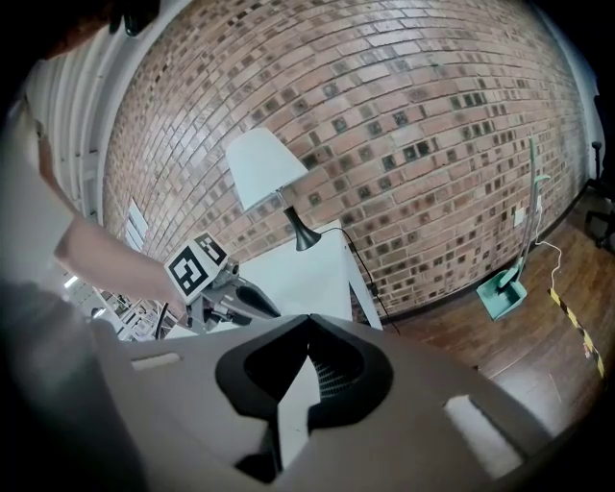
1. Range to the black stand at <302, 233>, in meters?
0.451
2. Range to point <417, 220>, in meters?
0.471
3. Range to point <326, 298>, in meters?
0.228
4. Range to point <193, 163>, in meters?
0.498
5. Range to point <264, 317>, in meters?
0.197
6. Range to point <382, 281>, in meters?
0.631
